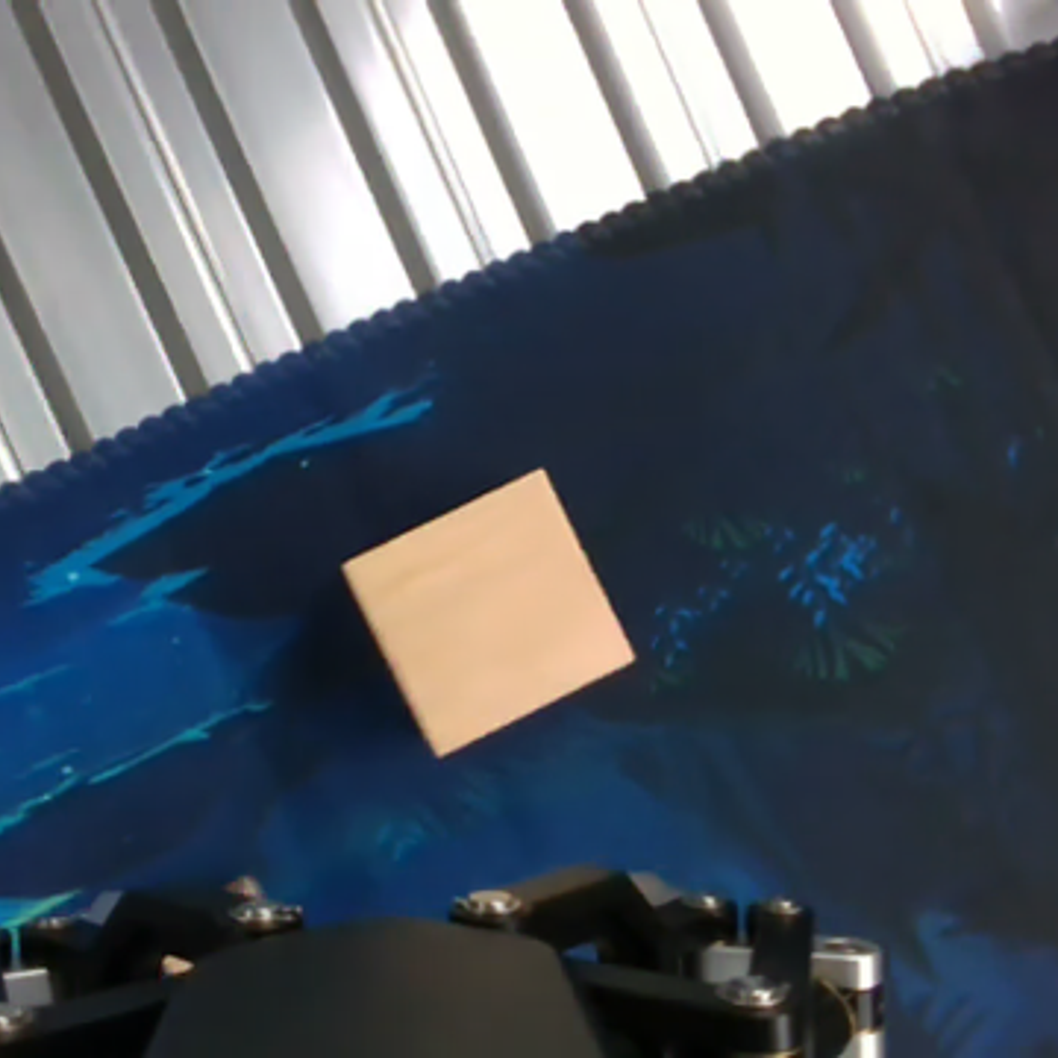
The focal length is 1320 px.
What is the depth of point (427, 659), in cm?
36.1
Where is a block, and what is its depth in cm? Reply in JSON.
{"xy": [489, 612], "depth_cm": 36.1}
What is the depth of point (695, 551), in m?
0.42
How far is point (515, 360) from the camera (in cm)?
42.4
